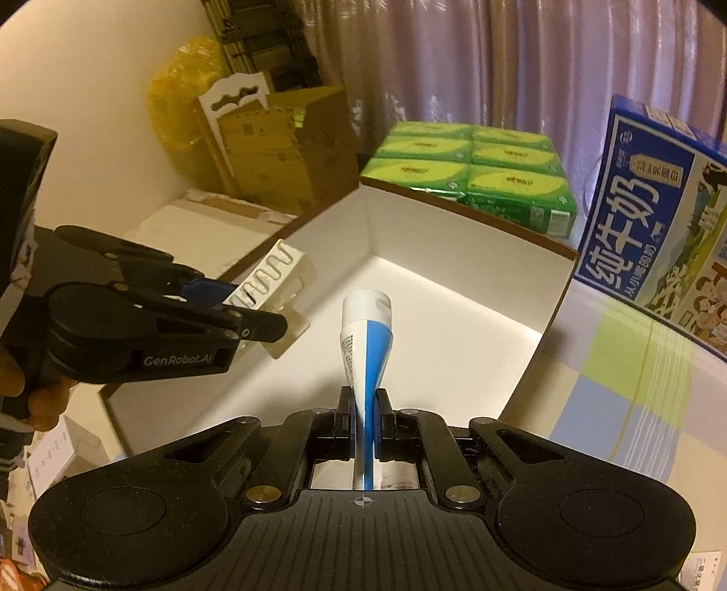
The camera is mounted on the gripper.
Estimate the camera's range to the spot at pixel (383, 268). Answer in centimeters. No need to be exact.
Approximately 42 centimeters

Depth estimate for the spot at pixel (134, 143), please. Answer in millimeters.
Approximately 1051 millimeters

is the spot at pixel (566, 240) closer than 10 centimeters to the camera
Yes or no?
No

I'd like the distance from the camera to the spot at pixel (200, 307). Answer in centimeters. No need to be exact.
Approximately 14 centimeters

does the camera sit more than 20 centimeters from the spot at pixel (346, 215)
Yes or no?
Yes

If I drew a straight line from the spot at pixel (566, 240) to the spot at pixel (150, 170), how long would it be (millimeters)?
Approximately 1544 millimeters

